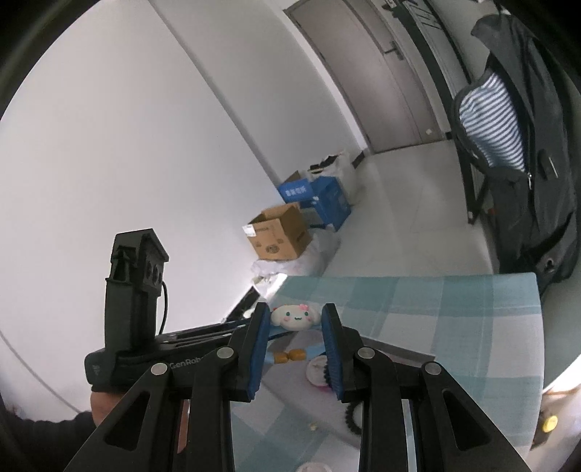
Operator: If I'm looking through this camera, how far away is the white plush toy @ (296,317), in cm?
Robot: About 12.6 cm from the camera.
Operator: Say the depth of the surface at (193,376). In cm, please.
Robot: 6.5 cm or so.
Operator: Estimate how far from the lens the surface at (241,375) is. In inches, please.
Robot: Looks like 2.6 in.
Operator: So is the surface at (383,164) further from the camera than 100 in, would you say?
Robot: No.
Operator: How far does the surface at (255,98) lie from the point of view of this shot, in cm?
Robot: The camera is 122.9 cm from the surface at (255,98).
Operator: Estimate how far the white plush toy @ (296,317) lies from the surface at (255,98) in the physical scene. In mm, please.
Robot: 1555 mm
